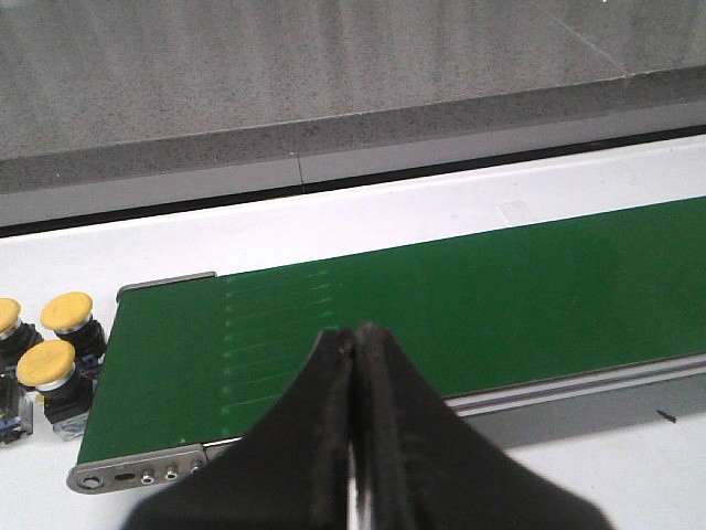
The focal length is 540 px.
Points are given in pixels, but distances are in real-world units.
How far does pixel column 427, row 54 sit from pixel column 247, row 294? A rough figure will do.
about 43 cm

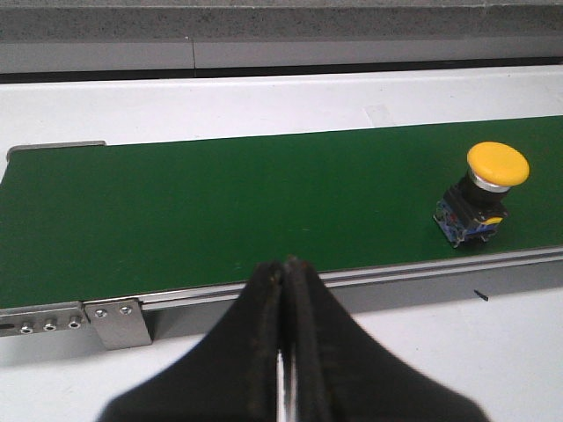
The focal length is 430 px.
How far does pixel column 434, row 228 sit from pixel column 245, row 200? A rough figure will do.
about 15 cm

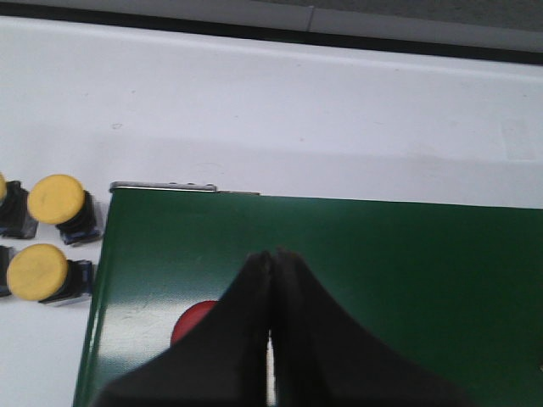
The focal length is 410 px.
How far does pixel column 66, row 132 sit from pixel column 456, row 299? A rough figure will do.
about 36 cm

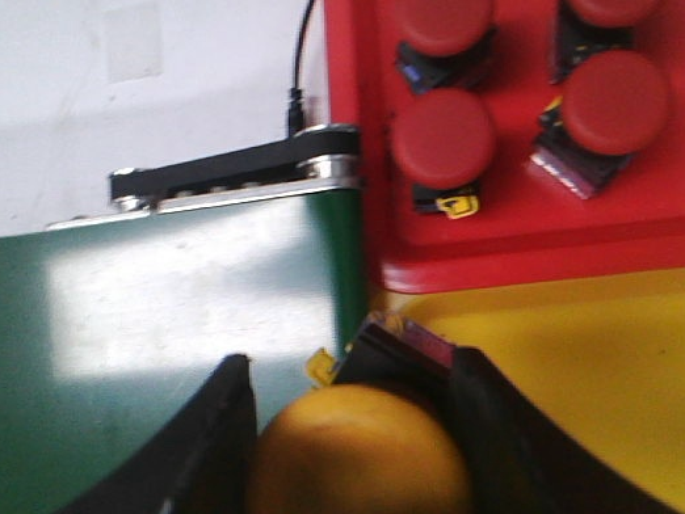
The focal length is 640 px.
How far does pixel column 572, row 378 sit from pixel column 57, row 470? A rough figure will do.
about 22 cm

